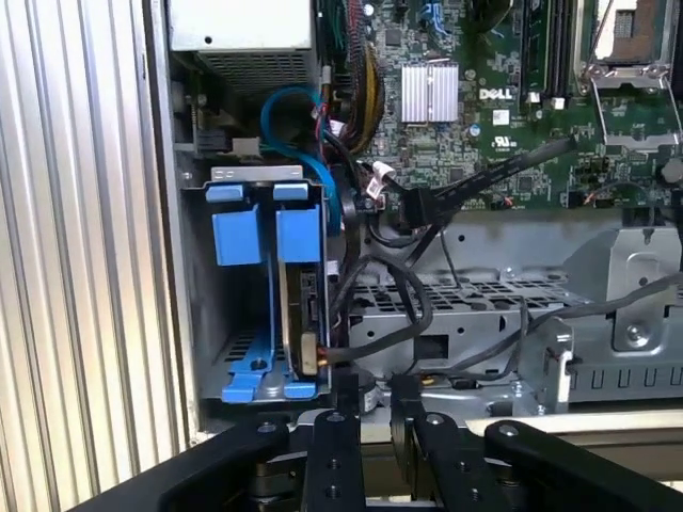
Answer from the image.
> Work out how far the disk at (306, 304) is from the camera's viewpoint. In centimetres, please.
22.2 centimetres
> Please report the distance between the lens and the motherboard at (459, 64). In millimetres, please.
326 millimetres
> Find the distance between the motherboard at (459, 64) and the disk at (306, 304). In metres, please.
0.232 metres
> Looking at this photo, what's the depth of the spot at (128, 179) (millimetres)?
351 millimetres
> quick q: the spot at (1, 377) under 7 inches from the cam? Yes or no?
No
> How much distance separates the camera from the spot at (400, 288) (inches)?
11.0 inches
